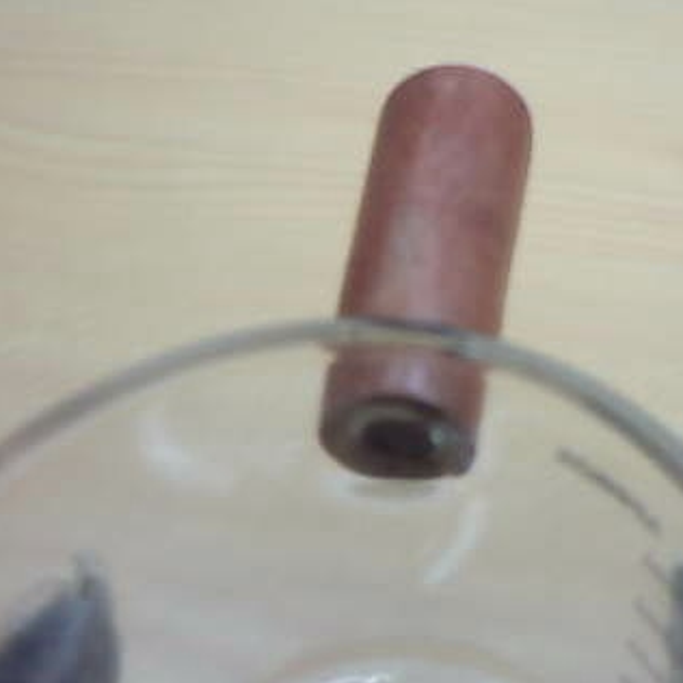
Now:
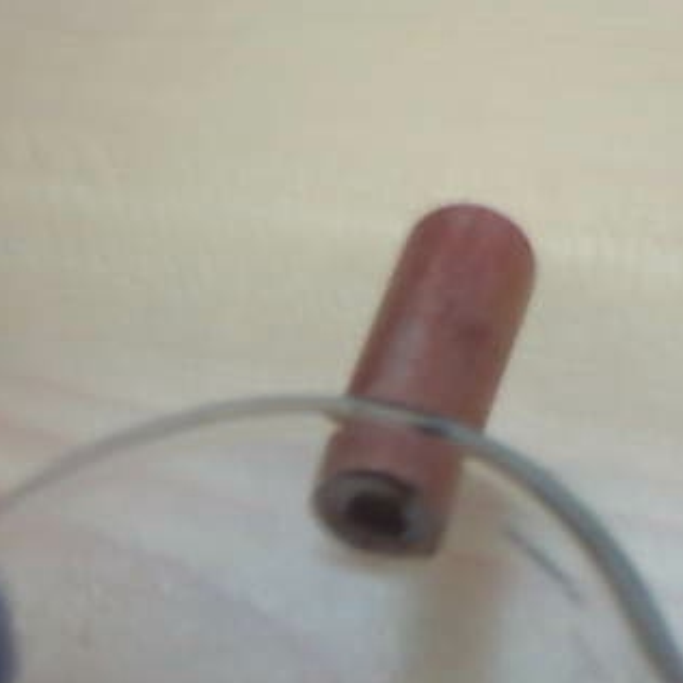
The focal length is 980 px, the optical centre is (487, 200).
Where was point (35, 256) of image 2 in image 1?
[12, 408]
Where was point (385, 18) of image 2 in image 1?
[342, 182]
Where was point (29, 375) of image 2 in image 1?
[8, 526]
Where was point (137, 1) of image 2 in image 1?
[106, 158]
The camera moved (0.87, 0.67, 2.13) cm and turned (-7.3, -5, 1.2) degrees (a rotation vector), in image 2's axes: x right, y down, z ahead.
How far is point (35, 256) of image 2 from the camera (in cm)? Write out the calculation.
Same point in image 1: (12, 408)
Lens distortion: small
Corrected for the turn = (12, 408) rotated by (7.3, 5, -1.2) degrees = (124, 283)
Disparity in x = 124 - 35 = 89 px
Pixels from centre = 124 - 487 = -363 px
Depth = (focal length · move right - pixels from centre · move ahead) / disparity = (980 · 0.87 - (-363) · 2.13) / 89 = (852.6 - (-773.19)) / 89 = 1625.79 / 89 = 18.3 cm
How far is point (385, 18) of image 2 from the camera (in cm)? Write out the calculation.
Same point in image 1: (342, 182)
Lens distortion: small
Corrected for the turn = (342, 182) rotated by (7.3, 5, -1.2) degrees = (426, 59)
Disparity in x = 426 - 385 = 41 px
Pixels from centre = 426 - 487 = -61 px
Depth = (focal length · move right - pixels from centre · move ahead) / disparity = (980 · 0.87 - (-61) · 2.13) / 41 = (852.6 - (-129.93)) / 41 = 982.53 / 41 = 24.0 cm
